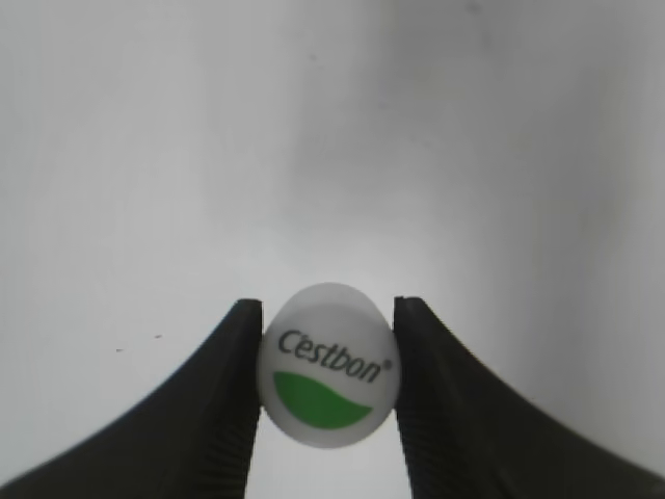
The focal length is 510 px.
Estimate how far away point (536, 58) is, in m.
0.17
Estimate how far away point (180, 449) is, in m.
0.07
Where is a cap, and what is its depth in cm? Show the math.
Pixel: (329, 377)
Endpoints: (258, 365), (399, 365)
Apparent size = 399 - 258 = 141 px
Actual size ~ 3.0 cm
Distance from the camera = focal length * actual size / apparent size = 510 * 3.0 / 141 = 10.9 cm
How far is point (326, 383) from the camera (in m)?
0.11
